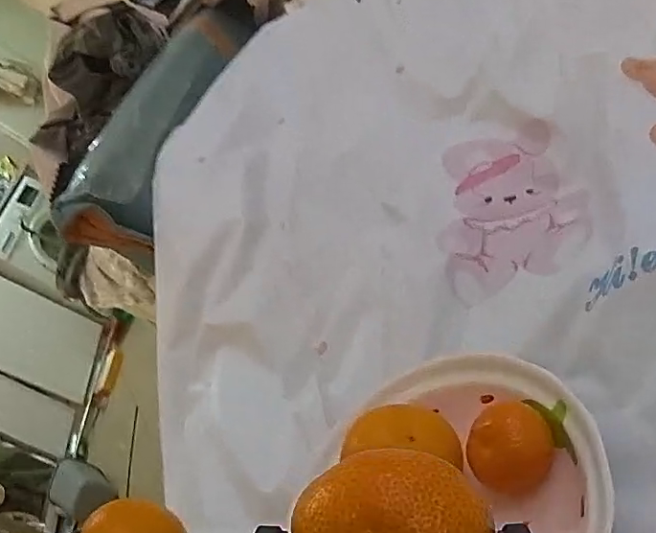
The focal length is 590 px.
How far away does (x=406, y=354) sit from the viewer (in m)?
0.372

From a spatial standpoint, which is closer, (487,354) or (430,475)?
(430,475)

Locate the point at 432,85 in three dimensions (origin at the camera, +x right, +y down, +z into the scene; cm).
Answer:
(9.1, -16.8, 52.1)

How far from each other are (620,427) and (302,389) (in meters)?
0.238

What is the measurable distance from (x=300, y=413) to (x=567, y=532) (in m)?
0.221

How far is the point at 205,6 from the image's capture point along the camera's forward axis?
3.121 ft

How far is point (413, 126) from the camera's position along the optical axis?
1.661ft

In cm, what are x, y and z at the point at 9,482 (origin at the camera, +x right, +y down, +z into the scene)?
(-132.4, 79.5, 203.7)

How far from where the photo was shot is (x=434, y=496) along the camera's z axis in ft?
0.342

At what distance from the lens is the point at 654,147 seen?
301mm

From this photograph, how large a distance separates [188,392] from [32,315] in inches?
95.08

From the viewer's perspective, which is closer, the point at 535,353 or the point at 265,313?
the point at 535,353

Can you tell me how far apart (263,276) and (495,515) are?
0.319 metres

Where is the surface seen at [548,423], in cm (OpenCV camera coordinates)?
(10.8, 7.5, 26.8)

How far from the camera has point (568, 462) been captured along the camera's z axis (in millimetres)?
251

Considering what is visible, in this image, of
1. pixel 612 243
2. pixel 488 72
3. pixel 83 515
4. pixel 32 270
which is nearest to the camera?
pixel 612 243

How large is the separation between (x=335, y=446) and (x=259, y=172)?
0.366m

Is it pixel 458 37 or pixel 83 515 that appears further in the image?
pixel 83 515

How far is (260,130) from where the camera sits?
2.258 feet

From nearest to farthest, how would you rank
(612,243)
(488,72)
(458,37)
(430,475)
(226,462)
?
(430,475) → (612,243) → (226,462) → (488,72) → (458,37)

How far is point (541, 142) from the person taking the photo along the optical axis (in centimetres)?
39.0

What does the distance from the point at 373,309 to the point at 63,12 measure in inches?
40.96

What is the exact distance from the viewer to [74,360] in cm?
262.3
